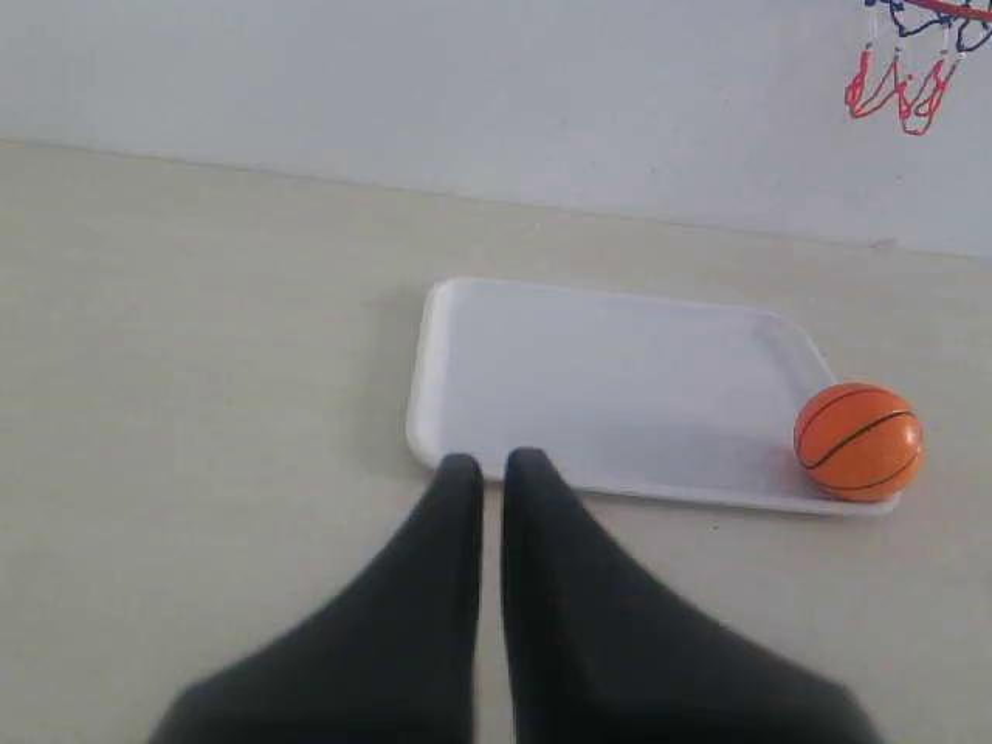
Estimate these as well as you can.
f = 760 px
Estimate the straight-line distance from the gripper tips to the ball. Answer: 306 mm
how far forward must the claw go to be level with the tray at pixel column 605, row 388 Answer: 320 mm
Am I to the right of the tray, meaning I should slide left? (yes/no) Answer: no
